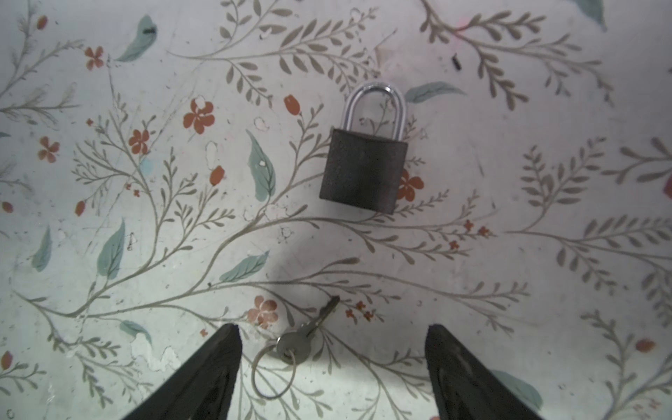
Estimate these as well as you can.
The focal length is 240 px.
In which lateral direction, left or right, does the small silver key seen at (295,345) sit relative to the gripper?

left

Tell me the sideways offset of the dark grey metal padlock seen at (363,169) relative to the end effector.

right: 13 mm

Question for the scene: gripper goes 67 mm ahead in its facing direction — is the dark grey metal padlock seen at (363,169) still beyond it?

no

My camera shows the dark grey metal padlock seen at (363,169); should I move up or down in this frame to point straight at it?

up

What is the forward (approach-axis) distance from the jaw tips to the small silver key seen at (295,345)?

11 mm

Please tell me how far I should go up or down in the gripper's own frame to center on the small silver key seen at (295,345).

down: 20 mm

